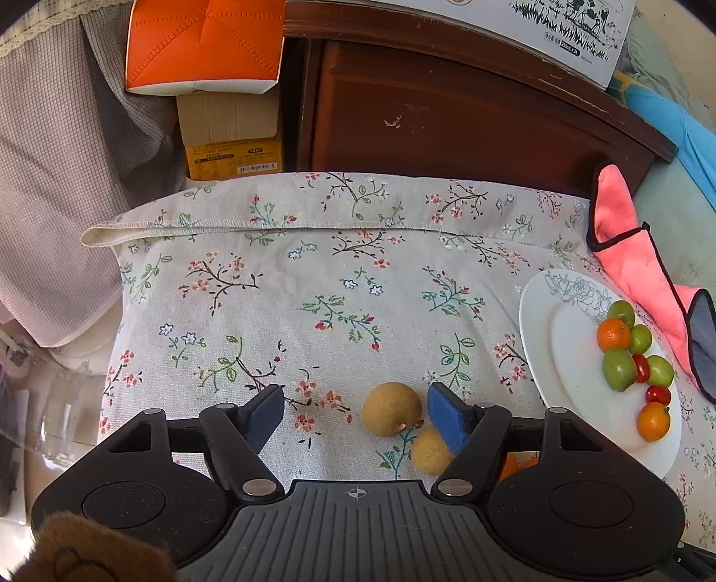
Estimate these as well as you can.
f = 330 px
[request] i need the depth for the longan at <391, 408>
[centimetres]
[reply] 15.7 centimetres
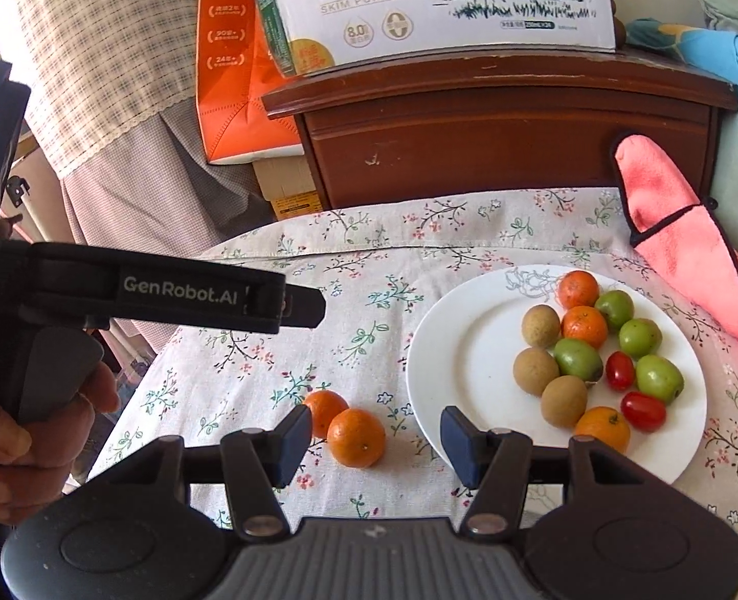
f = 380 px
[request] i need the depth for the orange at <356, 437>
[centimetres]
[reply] 19.3 centimetres
